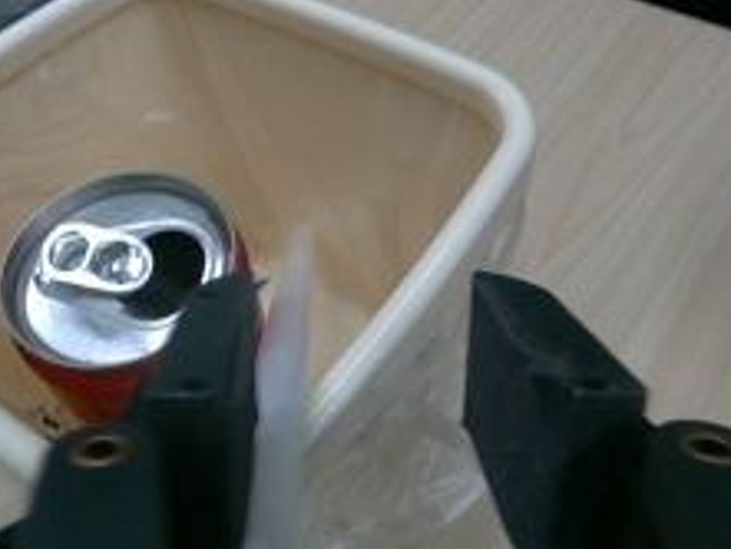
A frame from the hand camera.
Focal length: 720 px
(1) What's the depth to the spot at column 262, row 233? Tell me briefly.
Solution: Somewhere near 31.2cm.
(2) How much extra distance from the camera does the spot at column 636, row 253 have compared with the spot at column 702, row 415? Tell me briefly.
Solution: 5.0cm, approximately.
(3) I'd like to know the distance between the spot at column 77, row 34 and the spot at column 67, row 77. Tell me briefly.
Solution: About 1.4cm apart.
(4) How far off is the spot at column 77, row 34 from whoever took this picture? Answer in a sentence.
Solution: That's 23.0cm.
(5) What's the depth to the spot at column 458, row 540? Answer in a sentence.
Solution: It's about 27.1cm away.
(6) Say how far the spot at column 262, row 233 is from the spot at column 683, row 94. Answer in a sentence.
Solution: It comes to 26.3cm.
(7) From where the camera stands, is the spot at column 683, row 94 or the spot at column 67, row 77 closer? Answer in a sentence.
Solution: The spot at column 67, row 77 is the nearer one.
